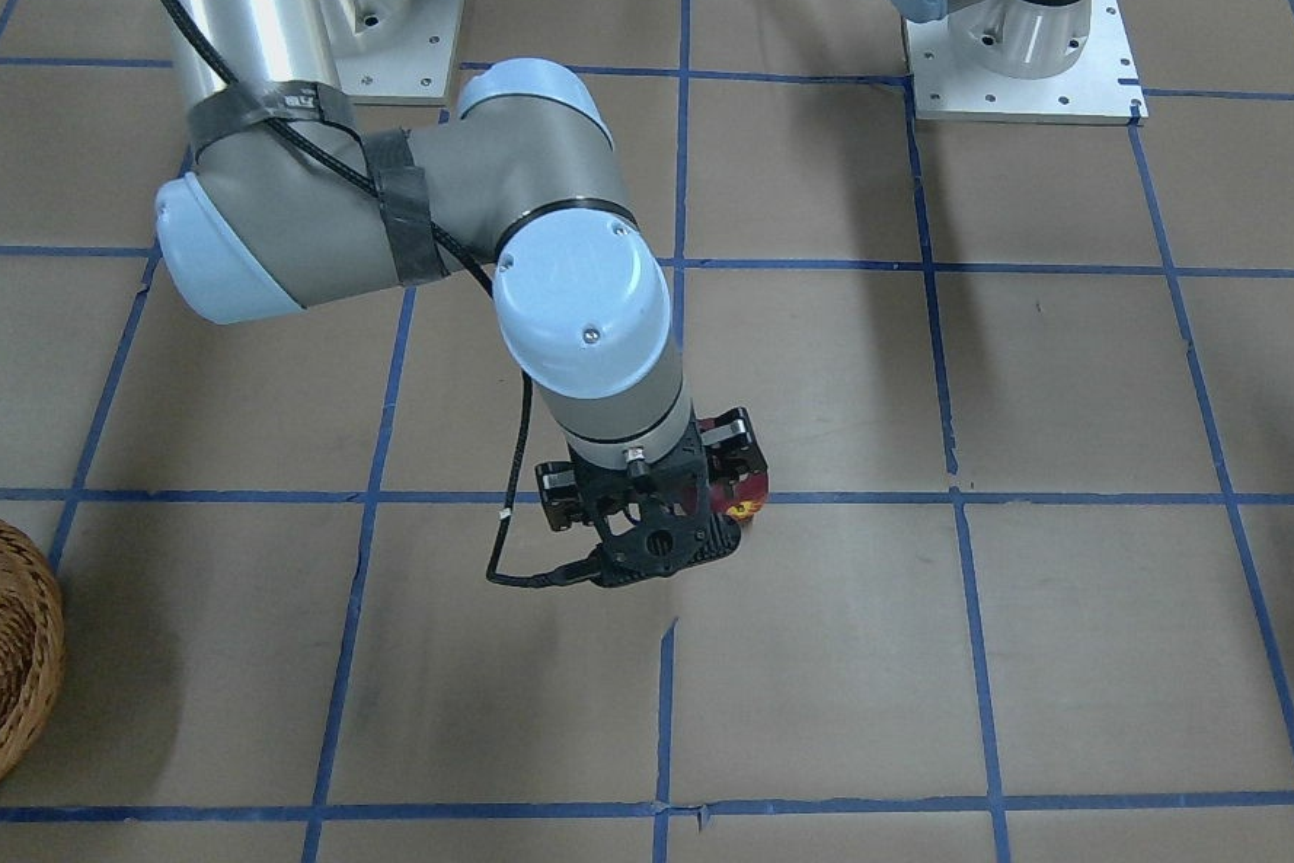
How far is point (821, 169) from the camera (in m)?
1.04
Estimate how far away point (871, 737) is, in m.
0.77
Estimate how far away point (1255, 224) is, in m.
1.03
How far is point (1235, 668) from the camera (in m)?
0.80
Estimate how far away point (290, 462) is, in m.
0.85
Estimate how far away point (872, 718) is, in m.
0.77
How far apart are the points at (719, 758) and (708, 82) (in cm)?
68.1
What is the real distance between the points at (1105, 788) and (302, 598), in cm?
63.1
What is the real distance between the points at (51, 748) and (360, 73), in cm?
66.4
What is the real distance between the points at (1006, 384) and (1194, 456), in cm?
17.4
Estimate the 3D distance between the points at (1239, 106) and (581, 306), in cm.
93.0
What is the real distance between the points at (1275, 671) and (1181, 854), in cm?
16.5
